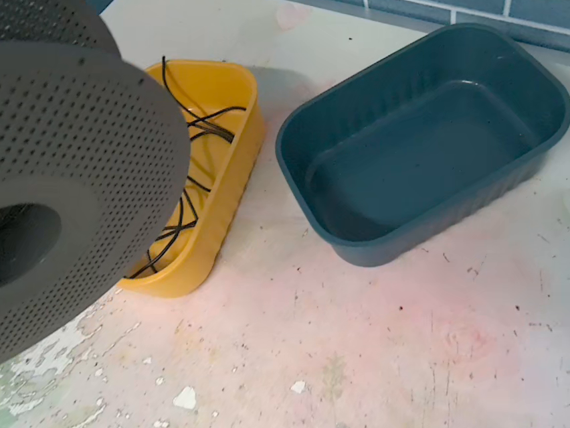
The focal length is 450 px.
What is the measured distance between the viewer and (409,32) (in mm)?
539

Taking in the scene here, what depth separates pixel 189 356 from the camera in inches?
16.56

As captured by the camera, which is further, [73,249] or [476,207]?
[476,207]

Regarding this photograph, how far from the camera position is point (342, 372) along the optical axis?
0.373 metres

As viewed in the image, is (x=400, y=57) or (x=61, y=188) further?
(x=400, y=57)

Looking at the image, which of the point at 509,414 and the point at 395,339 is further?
the point at 395,339

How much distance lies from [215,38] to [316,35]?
146 millimetres

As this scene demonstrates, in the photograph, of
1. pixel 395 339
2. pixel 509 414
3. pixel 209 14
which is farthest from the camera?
pixel 209 14

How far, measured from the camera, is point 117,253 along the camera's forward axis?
0.908 ft

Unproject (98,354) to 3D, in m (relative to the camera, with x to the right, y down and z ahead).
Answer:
(-0.174, 0.125, 0.449)

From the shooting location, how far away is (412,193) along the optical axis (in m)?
0.429

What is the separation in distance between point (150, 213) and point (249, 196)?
219 mm

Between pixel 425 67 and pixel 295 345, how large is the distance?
0.955ft

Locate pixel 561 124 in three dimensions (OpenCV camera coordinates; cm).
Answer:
(23.1, -7.0, 35.5)

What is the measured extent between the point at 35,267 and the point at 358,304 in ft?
0.833

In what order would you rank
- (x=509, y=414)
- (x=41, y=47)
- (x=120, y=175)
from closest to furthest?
(x=41, y=47) < (x=120, y=175) < (x=509, y=414)

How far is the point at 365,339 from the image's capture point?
0.380 metres

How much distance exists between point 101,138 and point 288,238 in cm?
26.6

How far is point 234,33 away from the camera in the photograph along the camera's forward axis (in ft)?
2.062

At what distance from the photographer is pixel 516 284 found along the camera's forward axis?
36.5 centimetres

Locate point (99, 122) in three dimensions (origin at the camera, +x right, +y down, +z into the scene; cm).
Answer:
(-7.6, -3.5, 19.6)

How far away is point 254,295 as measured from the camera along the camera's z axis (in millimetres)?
430

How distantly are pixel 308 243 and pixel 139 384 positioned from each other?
19.3cm
